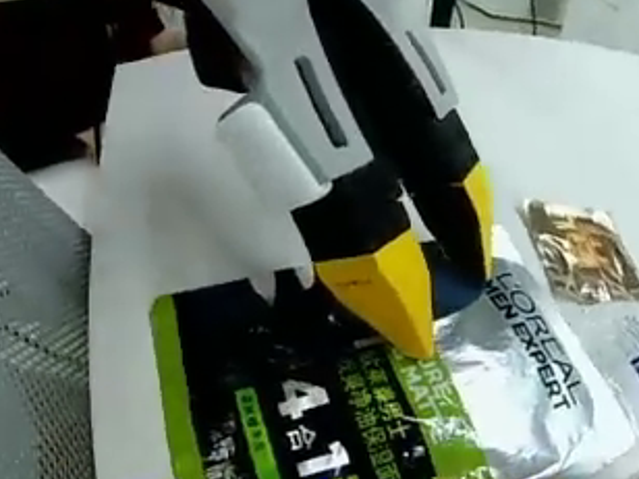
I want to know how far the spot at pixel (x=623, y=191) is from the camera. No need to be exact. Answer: 0.24 metres
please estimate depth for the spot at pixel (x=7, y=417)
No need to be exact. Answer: 0.13 metres
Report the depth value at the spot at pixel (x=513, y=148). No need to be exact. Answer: 0.26 metres
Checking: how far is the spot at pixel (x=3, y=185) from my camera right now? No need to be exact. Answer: 0.16 metres
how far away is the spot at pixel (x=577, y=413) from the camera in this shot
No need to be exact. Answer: 0.13 metres
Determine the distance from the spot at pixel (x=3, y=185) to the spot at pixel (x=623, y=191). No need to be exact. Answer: 0.35 metres
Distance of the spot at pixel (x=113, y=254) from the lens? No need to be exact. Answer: 0.19 metres
